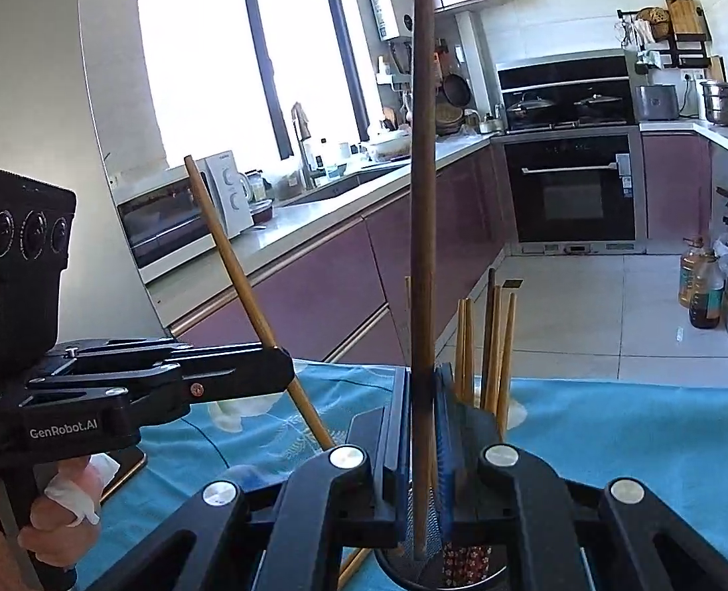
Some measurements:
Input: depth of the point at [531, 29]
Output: 2.18m
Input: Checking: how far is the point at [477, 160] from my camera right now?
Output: 2.15m
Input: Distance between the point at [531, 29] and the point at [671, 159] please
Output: 1.33m
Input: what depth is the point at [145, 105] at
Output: 1.16m
